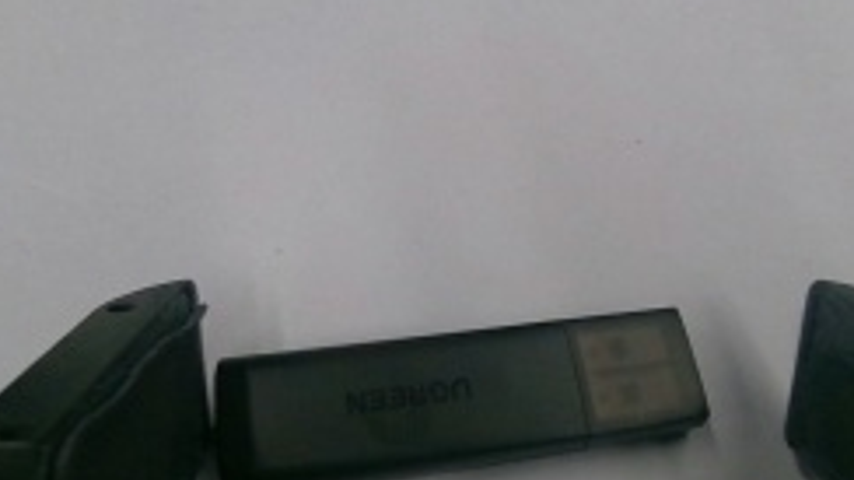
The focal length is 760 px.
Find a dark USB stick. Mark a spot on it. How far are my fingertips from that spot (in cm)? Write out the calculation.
Where the fingertips would meet: pixel (496, 317), depth: about 11.2 cm
Dark USB stick: pixel (460, 401), depth: about 9.6 cm
Ahead = object depth - fingertip depth = 9.6 - 11.2 = -1.6 cm
Right of the fingertips: about -0.6 cm
Down from the fingertips: about 1.0 cm
Distance = sqrt(ahead^2 + right^2 + down^2) = sqrt((-1.6)^2 + (-0.6)^2 + 1.0^2) = 2.0 cm
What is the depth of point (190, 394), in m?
0.086
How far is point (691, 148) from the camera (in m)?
0.122
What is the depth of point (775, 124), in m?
0.124
